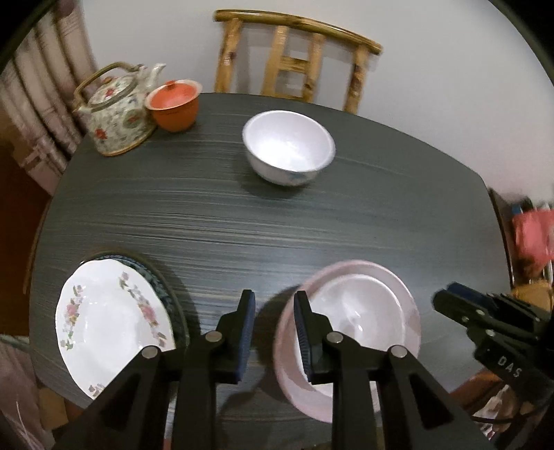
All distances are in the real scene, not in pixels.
From the spot at pixel (251,387) to the spot at pixel (250,141) it is 0.290 m.
The spot at pixel (121,300) lies at roughly 0.178 m from the camera.
A straight line from the spot at pixel (155,392) to the spot at pixel (247,272) would be 0.192 m long.
